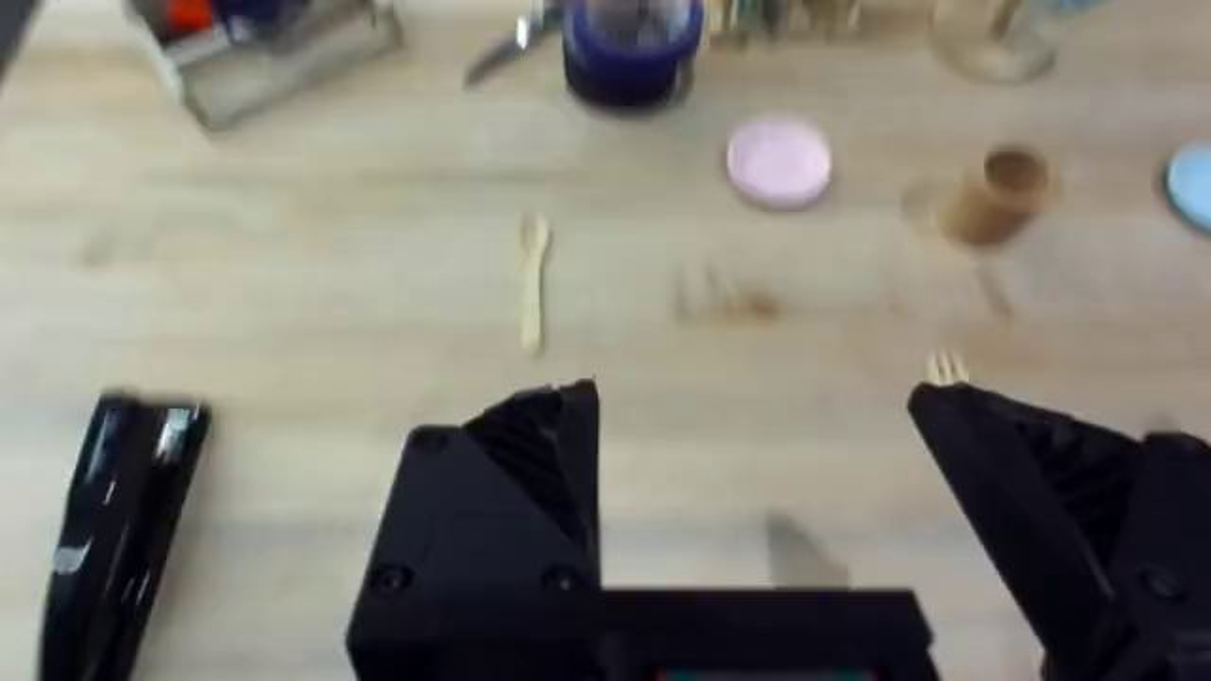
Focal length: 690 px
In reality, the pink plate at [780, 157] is 7.8 cm wide.
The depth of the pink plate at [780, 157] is 53.4 cm.
